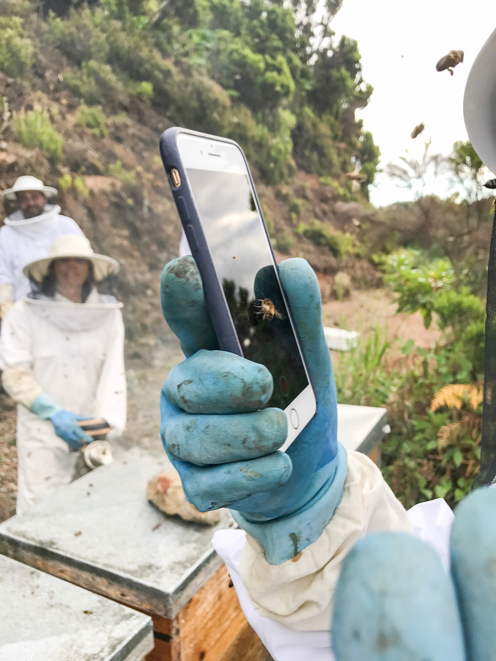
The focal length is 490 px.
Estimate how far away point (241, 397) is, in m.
0.18
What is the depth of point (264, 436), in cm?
18.7
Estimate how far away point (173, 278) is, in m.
0.19
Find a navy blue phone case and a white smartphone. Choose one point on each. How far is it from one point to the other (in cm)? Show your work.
Navy blue phone case: at (200, 237), depth ≈ 19.4 cm
White smartphone: at (237, 265), depth ≈ 21.4 cm
Offset across the image ≈ 1.7 cm
Depth offset = 21.4 - 19.4 = 2.0 cm
Straight-line distance = √(offset across the image² + depth offset²) = √(1.7² + 2.0²) = 2.6 cm
